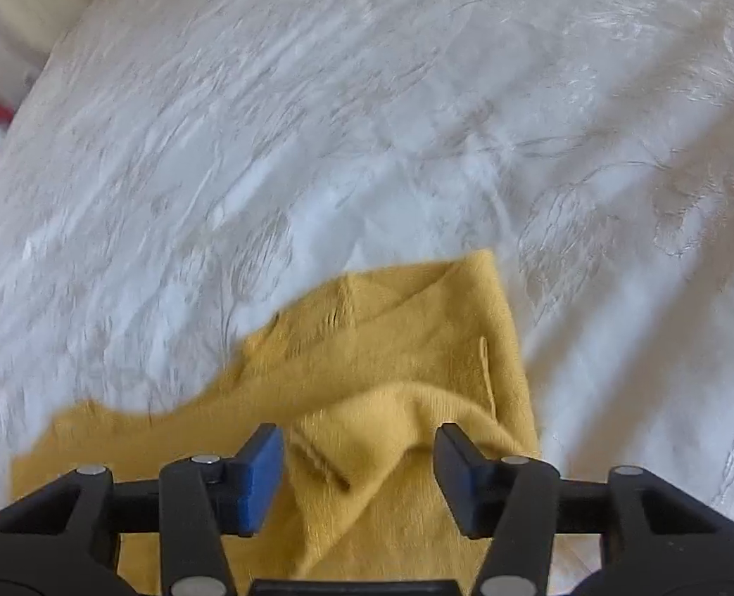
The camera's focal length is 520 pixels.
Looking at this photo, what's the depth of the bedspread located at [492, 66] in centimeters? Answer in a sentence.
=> It's 29.5 centimetres away.
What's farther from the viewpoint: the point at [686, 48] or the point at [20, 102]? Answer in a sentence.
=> The point at [20, 102], it's more distant.
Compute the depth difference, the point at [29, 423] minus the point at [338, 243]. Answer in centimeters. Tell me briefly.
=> by 10.6 centimetres
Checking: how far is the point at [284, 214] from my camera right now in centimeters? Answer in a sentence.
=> That's 32.7 centimetres.
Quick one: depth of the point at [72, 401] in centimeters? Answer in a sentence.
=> The camera is 37.5 centimetres from the point at [72, 401].
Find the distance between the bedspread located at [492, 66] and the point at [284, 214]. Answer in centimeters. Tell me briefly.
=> Looks like 16.0 centimetres.
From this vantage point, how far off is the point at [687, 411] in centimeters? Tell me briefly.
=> Around 15.9 centimetres.
